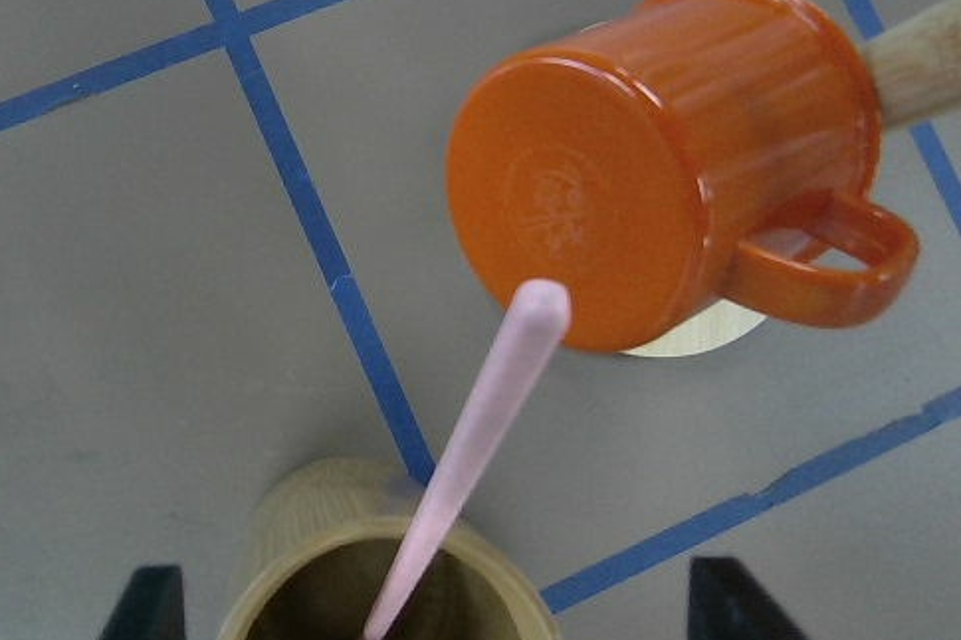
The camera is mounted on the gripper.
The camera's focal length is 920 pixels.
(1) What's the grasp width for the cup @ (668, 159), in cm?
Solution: I'd say 6.4 cm.
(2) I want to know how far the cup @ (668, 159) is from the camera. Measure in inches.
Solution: The cup @ (668, 159) sits about 6.7 in away.
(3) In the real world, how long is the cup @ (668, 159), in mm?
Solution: It's 94 mm long.
